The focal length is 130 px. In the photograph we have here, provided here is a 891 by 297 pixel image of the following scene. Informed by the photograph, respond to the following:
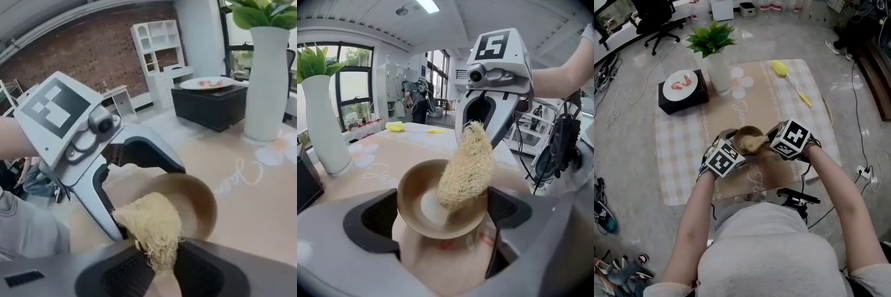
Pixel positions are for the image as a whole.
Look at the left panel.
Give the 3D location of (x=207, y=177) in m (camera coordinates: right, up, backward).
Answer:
(0.108, -0.051, -0.219)

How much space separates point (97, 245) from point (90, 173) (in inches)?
5.41

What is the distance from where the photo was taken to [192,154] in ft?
0.93

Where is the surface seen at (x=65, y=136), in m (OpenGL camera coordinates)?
(-0.082, 0.014, -0.124)

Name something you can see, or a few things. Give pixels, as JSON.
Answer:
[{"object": "straw-coloured scrubber", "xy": [147, 222]}]

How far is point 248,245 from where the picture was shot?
0.11m

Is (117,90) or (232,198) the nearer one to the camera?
(232,198)

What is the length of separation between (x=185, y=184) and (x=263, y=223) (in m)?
0.13

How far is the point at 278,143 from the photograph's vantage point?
0.22m

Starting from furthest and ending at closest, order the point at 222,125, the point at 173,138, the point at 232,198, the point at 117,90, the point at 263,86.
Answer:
the point at 117,90 > the point at 173,138 > the point at 222,125 > the point at 263,86 > the point at 232,198

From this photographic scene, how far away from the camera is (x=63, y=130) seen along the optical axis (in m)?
0.12

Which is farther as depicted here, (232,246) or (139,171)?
(139,171)

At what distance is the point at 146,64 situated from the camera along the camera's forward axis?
9.501ft

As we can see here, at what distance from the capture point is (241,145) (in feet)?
0.83

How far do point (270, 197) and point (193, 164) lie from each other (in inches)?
6.03

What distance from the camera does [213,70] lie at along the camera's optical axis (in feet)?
8.89

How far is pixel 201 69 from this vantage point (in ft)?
9.63

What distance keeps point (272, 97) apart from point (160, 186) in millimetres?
274
